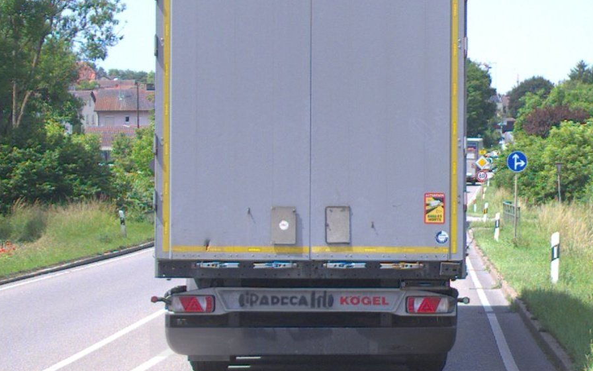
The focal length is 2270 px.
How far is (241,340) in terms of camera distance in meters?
18.1

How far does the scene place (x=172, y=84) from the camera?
17.8 m

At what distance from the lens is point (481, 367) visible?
22.1m

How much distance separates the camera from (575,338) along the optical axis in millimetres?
24355

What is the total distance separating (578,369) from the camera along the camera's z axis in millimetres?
21339
